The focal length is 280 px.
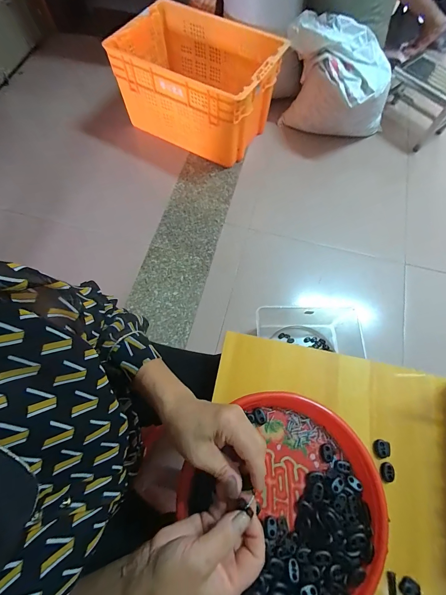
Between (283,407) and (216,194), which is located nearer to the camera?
(283,407)

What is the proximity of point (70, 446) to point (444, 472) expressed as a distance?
46.2 cm

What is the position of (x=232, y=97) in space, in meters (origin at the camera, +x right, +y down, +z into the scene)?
(0.032, -0.682, 0.949)

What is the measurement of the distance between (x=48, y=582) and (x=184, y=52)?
5.821ft

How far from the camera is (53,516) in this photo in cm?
24.1

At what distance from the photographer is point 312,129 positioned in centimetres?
133.9

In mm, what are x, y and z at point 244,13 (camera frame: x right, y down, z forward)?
(95, -1261, 1234)

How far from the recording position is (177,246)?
1.086m

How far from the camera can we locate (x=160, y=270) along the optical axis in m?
1.046

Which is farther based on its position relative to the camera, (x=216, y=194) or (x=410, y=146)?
(x=410, y=146)

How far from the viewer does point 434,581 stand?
320mm

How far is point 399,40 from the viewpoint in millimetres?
1768

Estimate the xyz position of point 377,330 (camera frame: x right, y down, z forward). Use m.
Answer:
(0.559, 0.121, 1.000)

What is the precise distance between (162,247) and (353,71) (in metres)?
1.030

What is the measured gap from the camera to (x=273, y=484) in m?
0.353

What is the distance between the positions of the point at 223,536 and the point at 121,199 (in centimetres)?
161.0

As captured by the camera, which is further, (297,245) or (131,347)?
(297,245)

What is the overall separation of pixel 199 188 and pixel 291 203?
560 mm

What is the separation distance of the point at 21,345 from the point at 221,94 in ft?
3.461

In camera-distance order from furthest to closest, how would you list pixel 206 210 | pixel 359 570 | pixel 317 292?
pixel 206 210
pixel 317 292
pixel 359 570

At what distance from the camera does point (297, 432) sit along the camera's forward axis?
37.3cm

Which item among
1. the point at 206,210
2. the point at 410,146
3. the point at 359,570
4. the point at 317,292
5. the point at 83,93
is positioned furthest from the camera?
the point at 83,93

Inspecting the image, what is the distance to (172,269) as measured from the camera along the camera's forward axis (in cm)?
104.7
